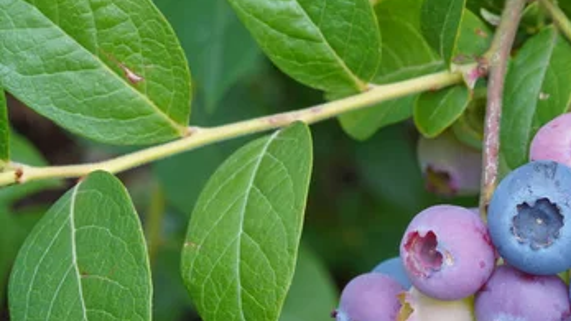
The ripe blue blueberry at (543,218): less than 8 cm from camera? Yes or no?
no
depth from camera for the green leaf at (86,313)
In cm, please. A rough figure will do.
21
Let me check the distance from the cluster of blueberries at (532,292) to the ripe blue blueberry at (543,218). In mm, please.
11
